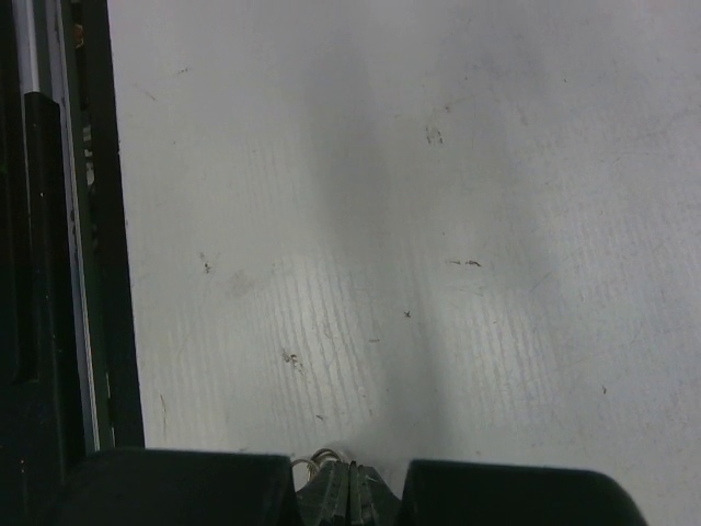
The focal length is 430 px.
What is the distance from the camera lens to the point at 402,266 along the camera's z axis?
6.33 inches

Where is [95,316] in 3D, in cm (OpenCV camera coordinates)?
(-10.7, 2.3, 18.1)

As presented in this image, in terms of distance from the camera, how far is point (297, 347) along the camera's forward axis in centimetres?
16.3

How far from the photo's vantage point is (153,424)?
0.168 m

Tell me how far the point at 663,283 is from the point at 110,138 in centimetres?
22.8

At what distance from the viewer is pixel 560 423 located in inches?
5.66

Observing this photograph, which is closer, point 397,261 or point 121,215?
point 397,261

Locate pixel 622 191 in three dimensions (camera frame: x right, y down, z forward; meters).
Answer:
(0.097, -0.025, 0.151)

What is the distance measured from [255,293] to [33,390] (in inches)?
4.13

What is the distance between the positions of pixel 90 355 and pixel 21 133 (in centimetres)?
10.9

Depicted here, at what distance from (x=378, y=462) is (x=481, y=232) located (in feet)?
0.296

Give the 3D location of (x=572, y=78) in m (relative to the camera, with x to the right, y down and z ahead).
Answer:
(0.084, -0.069, 0.160)

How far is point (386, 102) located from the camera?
172 mm

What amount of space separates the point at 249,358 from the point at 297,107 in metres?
0.103

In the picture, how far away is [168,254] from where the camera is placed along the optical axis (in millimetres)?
178

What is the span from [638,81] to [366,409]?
15.5 centimetres

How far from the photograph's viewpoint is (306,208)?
0.171m

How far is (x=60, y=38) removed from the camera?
20.5cm

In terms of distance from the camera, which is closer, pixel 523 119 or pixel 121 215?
pixel 523 119

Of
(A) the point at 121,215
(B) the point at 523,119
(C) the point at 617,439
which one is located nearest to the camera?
(C) the point at 617,439

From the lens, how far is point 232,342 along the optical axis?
0.550 feet

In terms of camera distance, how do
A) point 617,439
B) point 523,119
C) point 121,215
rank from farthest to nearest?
point 121,215
point 523,119
point 617,439

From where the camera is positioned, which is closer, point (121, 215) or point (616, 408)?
point (616, 408)
